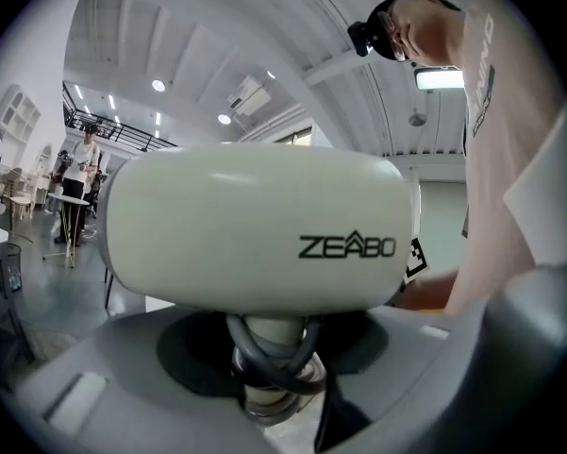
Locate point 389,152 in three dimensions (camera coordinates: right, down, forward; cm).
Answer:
(198.1, -136.7, 214.0)

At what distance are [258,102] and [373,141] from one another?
14.327ft

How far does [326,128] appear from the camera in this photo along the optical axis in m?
1.735

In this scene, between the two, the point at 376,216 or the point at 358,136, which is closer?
the point at 376,216

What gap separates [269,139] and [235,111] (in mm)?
1894

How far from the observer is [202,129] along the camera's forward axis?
5.240 meters

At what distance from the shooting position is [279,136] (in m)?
5.184

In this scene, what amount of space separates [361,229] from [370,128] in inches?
103.51

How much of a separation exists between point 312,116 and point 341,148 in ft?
2.669

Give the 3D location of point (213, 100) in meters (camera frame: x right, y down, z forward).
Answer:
(-2.839, -5.300, 4.311)

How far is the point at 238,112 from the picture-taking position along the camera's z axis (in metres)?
4.582

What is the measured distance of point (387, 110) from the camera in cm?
132.8

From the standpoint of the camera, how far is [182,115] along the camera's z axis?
439.6cm

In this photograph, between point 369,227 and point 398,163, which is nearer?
point 369,227

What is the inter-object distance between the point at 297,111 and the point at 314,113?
3.595 meters

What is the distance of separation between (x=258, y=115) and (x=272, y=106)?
33.65 inches

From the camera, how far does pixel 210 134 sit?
219.25 inches

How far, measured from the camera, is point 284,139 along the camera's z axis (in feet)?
17.432

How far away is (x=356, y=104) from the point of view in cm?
140.4

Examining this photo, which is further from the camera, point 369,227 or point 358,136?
point 358,136

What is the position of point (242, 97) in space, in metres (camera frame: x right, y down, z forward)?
(-1.335, -4.468, 3.741)
